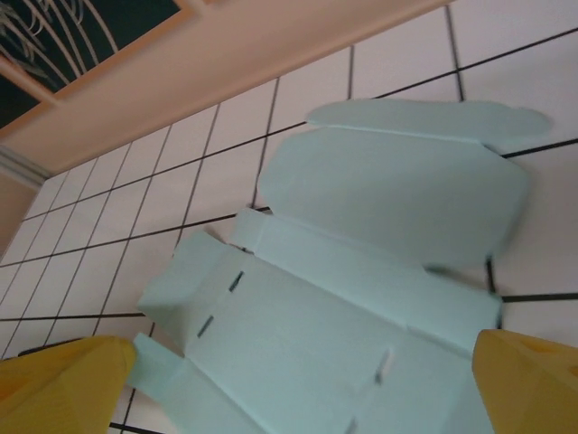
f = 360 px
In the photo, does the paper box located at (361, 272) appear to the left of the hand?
No.
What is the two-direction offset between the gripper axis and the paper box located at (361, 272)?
Right by 5.1 cm, down by 7.8 cm.
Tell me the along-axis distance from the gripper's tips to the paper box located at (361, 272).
14.9 cm.
